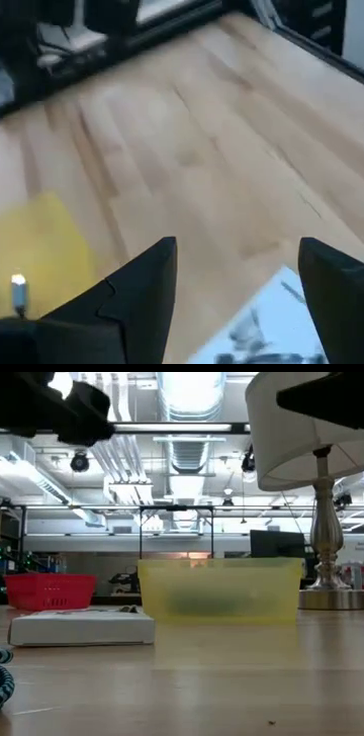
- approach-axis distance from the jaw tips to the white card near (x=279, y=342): 90 millimetres
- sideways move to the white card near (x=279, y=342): right by 39 millimetres
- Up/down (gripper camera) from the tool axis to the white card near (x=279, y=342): down
